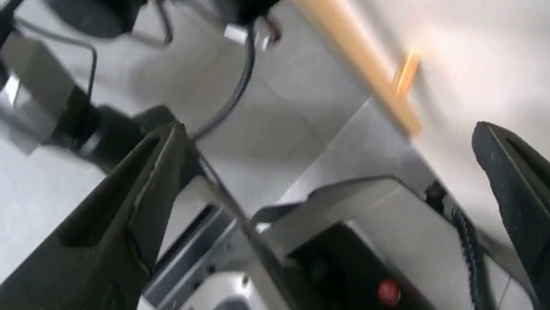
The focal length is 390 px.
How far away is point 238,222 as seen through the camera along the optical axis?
498 millimetres

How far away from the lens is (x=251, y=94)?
2.651ft

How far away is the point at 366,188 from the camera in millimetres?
646

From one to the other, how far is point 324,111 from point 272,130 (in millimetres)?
134

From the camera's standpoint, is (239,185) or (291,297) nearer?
(291,297)

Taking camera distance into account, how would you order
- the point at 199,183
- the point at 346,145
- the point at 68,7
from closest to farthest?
the point at 68,7, the point at 199,183, the point at 346,145

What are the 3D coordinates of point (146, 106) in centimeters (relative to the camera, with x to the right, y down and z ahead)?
(-23.4, -8.9, 72.4)

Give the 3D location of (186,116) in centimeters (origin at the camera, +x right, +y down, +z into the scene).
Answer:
(-17.3, -7.7, 77.4)

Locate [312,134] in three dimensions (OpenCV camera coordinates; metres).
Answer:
(0.093, -0.049, 0.936)

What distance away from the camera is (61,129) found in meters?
0.515

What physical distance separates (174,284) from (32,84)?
0.283 m

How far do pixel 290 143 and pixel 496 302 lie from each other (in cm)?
53.1

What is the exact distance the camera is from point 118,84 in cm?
68.1

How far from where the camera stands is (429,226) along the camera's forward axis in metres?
0.608

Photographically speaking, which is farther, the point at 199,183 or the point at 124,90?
the point at 124,90

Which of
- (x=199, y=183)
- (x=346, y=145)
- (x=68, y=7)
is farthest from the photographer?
(x=346, y=145)

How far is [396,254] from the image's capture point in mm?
615

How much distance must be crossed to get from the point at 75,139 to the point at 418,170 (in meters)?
0.627

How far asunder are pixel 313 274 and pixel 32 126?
44.9cm

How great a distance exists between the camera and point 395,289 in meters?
0.600

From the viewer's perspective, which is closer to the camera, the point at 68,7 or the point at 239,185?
the point at 68,7

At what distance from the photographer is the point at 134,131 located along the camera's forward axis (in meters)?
0.597

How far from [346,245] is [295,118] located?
350mm
